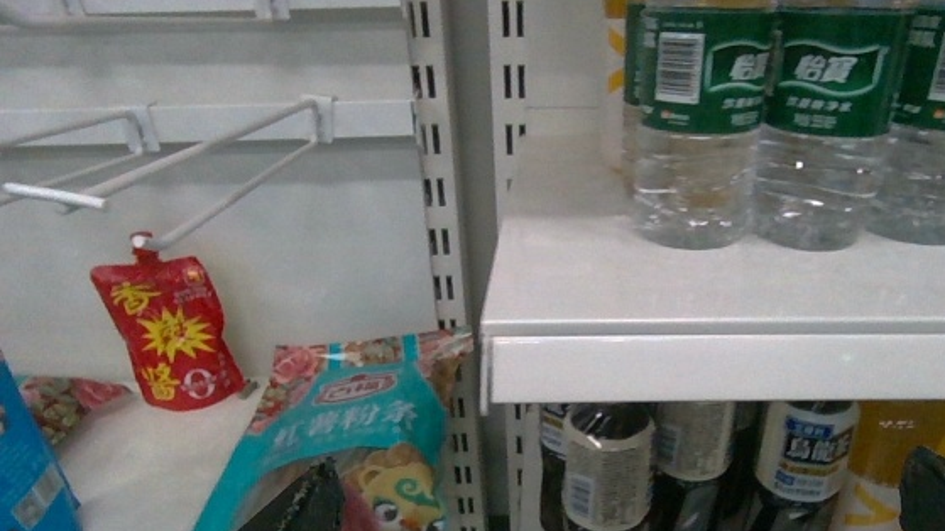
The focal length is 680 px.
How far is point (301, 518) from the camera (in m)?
0.083
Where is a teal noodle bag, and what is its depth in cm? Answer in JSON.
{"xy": [355, 403], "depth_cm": 58.5}
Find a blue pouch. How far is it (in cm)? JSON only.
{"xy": [39, 525], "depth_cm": 47.4}
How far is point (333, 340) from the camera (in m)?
0.699
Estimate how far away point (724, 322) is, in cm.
29.8
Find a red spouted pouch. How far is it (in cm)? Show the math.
Pixel: (163, 305)
Edges: (136, 245), (206, 405)
Size in the image = sqrt((206 - 136)^2 + (405 - 245)^2) = 175 px
Physical size ≈ 16.6 cm
Distance = focal length * physical size / size in the image = 680 * 16.6 / 175 = 64.5 cm
